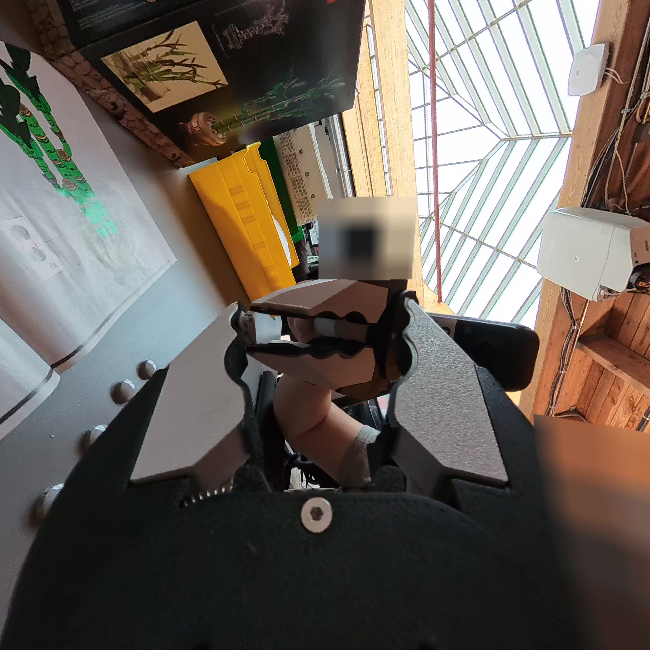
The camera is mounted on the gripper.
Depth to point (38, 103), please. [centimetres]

roughly 19.4 centimetres

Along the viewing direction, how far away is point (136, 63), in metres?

roughly 0.232 metres

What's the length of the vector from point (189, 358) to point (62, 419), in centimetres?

roughly 12.6 centimetres

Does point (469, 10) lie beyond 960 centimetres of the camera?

nope

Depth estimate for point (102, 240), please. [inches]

roughly 8.6 inches

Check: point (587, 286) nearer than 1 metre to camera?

nope

